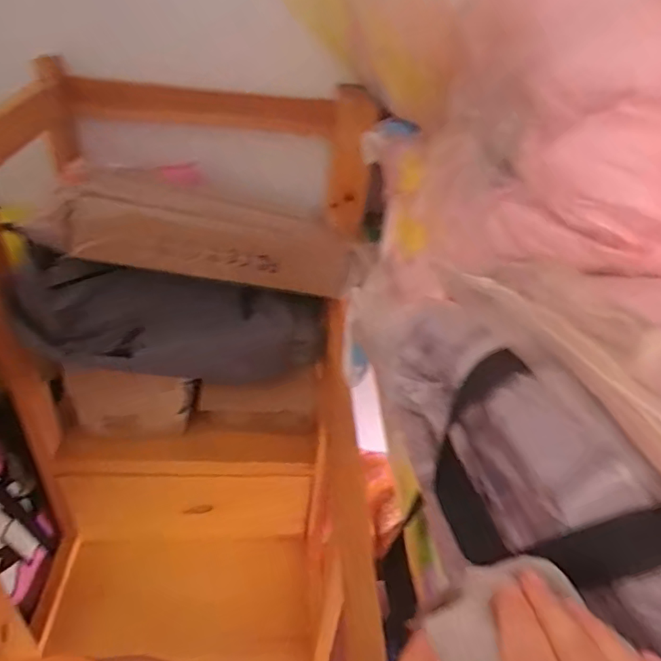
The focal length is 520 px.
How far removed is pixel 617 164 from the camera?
1.065ft

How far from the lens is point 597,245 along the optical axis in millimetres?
353

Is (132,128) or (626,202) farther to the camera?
(132,128)

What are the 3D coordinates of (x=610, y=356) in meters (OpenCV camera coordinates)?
(0.167, 0.015, 0.313)

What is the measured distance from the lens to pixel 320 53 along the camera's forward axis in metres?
1.009

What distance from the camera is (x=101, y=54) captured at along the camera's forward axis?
30.76 inches

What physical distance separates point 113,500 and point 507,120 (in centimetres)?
91.8

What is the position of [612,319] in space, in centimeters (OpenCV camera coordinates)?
(17.2, -0.7, 32.0)

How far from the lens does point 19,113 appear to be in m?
0.861

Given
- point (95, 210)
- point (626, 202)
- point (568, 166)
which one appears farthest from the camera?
point (95, 210)

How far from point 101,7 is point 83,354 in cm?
42.9

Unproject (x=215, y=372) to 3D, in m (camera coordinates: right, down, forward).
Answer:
(-0.176, 0.065, 0.806)

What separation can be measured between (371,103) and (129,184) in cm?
40.5

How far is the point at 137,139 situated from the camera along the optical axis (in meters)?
0.895

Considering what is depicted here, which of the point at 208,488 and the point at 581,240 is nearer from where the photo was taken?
the point at 581,240

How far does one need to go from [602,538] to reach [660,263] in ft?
0.570

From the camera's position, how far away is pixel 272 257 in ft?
2.607

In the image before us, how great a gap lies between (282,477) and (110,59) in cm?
75.6

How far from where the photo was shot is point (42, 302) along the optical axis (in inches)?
28.28

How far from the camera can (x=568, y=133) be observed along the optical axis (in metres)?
0.360

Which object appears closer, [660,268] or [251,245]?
[660,268]

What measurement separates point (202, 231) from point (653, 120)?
0.560 m

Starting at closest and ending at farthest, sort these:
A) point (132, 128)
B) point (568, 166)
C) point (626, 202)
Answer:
point (626, 202) < point (568, 166) < point (132, 128)
